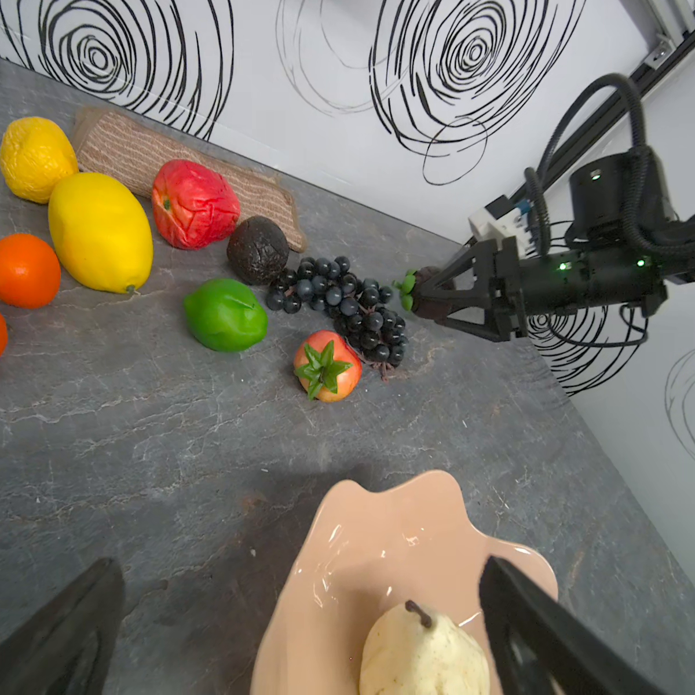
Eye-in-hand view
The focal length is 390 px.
I need to line up with the cream pear near column 419, row 656. How far sideways? (in inches) Roughly is fine.
=> right: 2
How far from the camera would you say the cream pear near column 419, row 656 is? (in inches) Roughly is fine. Number only.
=> 7
